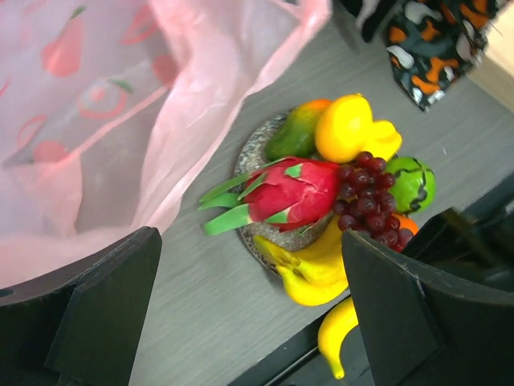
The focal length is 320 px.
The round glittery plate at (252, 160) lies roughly 0.309 meters from the fingertips.
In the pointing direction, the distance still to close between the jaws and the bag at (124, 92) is 0.312 meters.
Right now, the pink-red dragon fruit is 0.223 meters from the gripper tips.
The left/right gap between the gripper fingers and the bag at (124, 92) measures 0.182 meters to the left.
